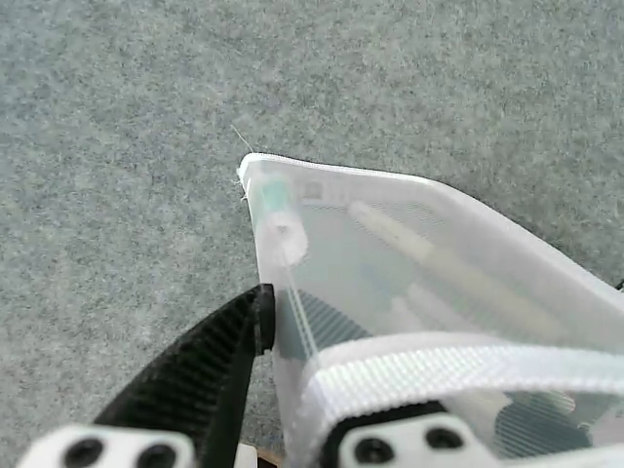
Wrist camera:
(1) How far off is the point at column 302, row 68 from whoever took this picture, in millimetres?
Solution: 274
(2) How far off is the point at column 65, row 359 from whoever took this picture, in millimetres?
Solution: 260
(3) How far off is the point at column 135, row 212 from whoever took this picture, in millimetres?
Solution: 264
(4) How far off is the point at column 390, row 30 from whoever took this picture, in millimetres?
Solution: 281
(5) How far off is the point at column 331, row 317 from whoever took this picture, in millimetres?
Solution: 115
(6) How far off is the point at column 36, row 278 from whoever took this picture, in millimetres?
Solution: 258
